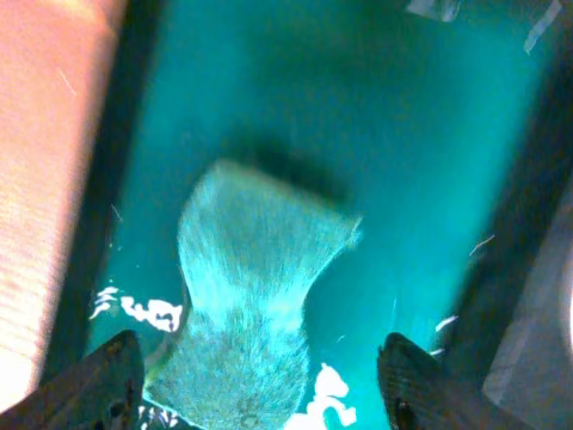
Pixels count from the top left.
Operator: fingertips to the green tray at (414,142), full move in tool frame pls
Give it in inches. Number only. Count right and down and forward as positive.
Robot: (2.9, -0.9, 4.3)
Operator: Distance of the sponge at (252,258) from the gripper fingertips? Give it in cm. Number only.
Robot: 7.2
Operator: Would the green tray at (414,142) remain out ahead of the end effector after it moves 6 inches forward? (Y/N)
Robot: N
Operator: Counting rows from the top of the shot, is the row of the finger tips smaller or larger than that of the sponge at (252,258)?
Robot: larger
